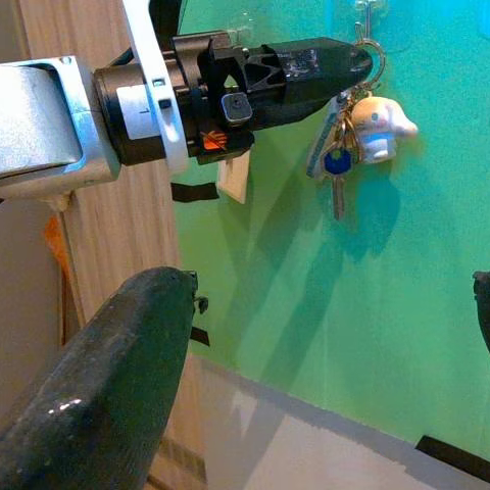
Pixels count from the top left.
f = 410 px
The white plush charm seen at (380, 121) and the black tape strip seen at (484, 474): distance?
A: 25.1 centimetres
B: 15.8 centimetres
A
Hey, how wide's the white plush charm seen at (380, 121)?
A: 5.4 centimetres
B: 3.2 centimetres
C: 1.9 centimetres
B
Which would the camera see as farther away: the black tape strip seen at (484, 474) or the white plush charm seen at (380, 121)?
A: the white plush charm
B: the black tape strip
B
